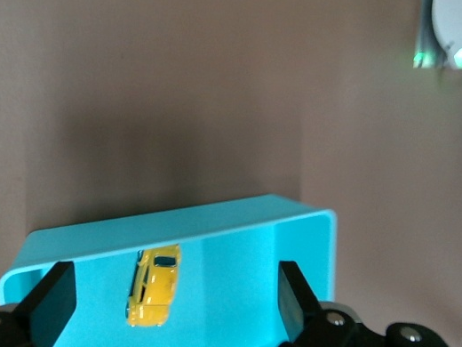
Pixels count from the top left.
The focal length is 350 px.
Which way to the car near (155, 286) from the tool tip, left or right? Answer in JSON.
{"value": "left"}
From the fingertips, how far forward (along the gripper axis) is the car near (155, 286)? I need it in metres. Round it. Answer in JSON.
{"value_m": 0.16}
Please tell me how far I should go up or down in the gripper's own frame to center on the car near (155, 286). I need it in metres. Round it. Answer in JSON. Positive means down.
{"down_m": 0.10}
